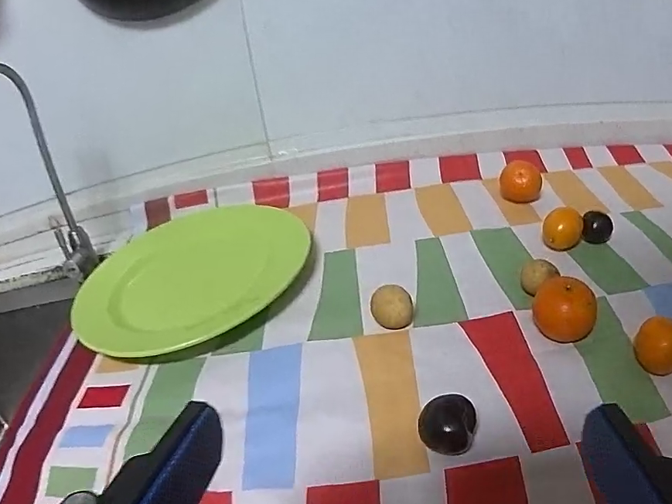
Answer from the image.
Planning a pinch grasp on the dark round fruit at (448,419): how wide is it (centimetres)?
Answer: roughly 2.7 centimetres
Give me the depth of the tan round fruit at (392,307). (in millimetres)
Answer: roughly 301 millimetres
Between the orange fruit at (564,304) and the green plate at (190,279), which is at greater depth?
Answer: the green plate
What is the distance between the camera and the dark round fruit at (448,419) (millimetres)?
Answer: roughly 216 millimetres
